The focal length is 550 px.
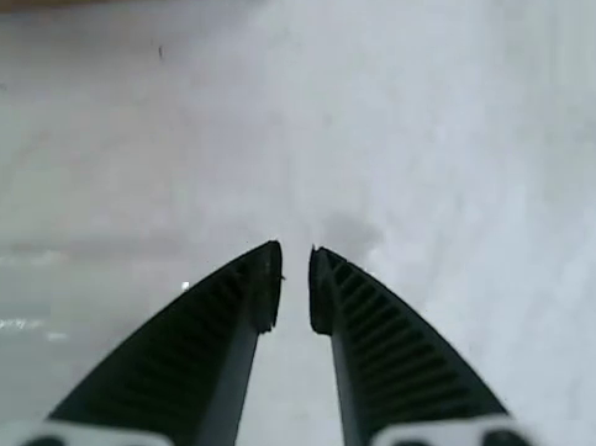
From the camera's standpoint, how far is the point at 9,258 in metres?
0.196

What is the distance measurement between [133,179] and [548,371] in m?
0.153

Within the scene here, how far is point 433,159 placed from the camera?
0.178 meters

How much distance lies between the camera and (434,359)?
9.9 cm

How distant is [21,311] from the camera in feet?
0.653

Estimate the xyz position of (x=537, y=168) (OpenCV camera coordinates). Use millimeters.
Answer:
(76, -18, 175)

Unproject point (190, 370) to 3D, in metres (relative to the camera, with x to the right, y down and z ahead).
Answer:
(-0.018, 0.025, 0.096)

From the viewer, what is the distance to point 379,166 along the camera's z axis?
18.0 centimetres

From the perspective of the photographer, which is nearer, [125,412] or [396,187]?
[125,412]

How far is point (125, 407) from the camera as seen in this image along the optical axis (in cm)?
8.7

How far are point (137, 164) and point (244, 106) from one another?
0.041m

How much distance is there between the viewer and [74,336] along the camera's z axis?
19.9cm

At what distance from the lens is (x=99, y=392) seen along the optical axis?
8.9 cm

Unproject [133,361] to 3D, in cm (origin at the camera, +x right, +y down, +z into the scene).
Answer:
(-2.8, 2.4, 9.7)

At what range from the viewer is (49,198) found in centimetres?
19.1

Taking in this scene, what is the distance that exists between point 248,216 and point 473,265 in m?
0.076

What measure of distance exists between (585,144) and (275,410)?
0.447 ft

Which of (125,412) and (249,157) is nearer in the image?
(125,412)

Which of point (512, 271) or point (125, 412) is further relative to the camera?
point (512, 271)

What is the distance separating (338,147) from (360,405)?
10.5 centimetres

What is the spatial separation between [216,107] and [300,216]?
0.147ft
